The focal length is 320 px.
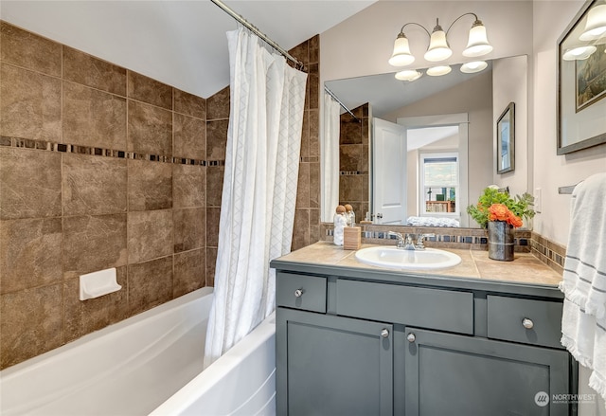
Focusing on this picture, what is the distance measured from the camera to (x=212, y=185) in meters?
2.50

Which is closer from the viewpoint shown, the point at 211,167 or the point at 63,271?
the point at 63,271

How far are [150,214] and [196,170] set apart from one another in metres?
0.53

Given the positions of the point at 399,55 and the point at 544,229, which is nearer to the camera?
the point at 544,229

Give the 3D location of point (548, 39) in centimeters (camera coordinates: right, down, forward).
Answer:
(109, -75, 143)

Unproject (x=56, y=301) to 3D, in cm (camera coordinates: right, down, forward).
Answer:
(-121, 46, 158)

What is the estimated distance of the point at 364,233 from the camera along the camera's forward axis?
6.72ft

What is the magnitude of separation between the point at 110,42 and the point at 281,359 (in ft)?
6.07

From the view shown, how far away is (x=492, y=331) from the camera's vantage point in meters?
1.18

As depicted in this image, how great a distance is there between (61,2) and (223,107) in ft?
3.74

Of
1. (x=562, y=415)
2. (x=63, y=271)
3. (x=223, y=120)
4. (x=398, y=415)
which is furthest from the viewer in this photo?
(x=223, y=120)

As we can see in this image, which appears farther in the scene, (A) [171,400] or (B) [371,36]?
(B) [371,36]

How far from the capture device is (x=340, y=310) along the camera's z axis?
55.7 inches

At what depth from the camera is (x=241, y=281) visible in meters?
1.65

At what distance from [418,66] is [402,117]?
30cm

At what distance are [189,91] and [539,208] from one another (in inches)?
89.2

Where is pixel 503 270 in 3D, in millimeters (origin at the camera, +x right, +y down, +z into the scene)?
(834, 260, 1337)

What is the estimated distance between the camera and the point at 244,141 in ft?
5.36

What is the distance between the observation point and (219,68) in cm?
225

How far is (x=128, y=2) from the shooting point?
160 cm

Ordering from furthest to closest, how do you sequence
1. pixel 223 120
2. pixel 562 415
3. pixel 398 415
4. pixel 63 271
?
pixel 223 120 > pixel 63 271 > pixel 398 415 > pixel 562 415

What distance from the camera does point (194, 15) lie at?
180 cm

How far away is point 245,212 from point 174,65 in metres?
1.15
